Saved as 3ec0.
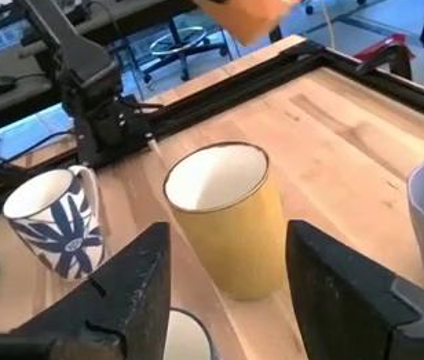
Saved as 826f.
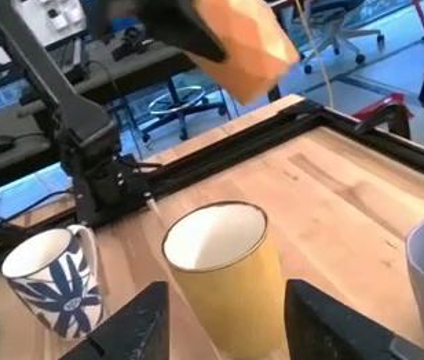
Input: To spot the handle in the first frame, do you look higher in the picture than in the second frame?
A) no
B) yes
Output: B
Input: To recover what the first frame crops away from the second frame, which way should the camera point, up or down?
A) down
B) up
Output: B
